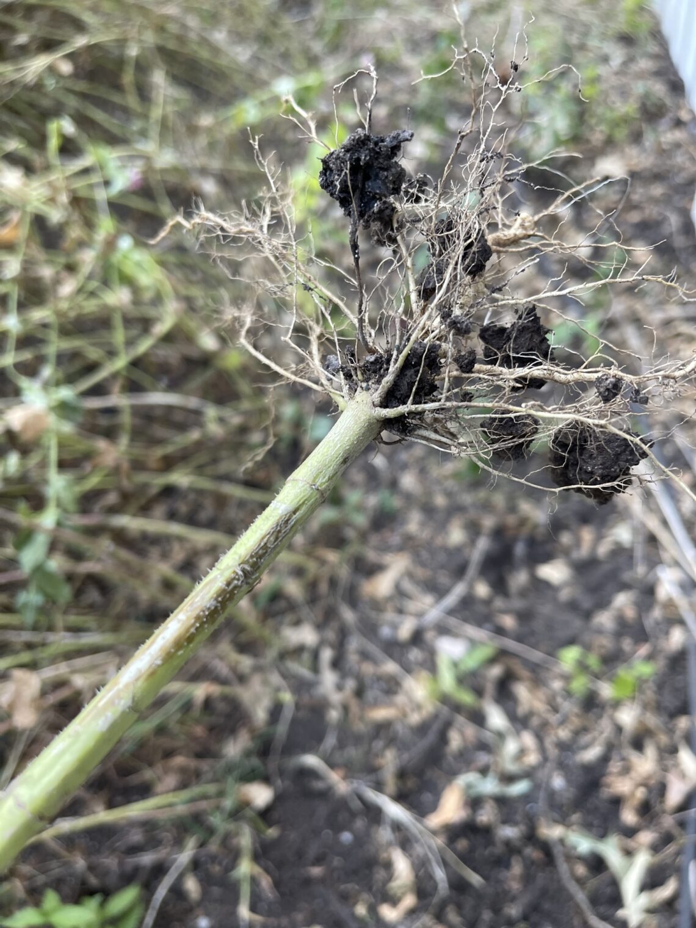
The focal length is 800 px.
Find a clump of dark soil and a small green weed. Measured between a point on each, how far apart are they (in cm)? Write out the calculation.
Clump of dark soil: at (367, 179), depth ≈ 32.9 cm
Small green weed: at (595, 667), depth ≈ 56.6 cm
Gap in the image plane ≈ 30.9 cm
Depth gap = 56.6 - 32.9 = 23.7 cm
Straight-line distance = sqrt(gap in the image plane^2 + depth gap^2) = sqrt(30.9^2 + 23.7^2) = 38.9 cm
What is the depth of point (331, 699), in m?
0.606
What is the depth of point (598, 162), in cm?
72.7
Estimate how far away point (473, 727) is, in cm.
57.0
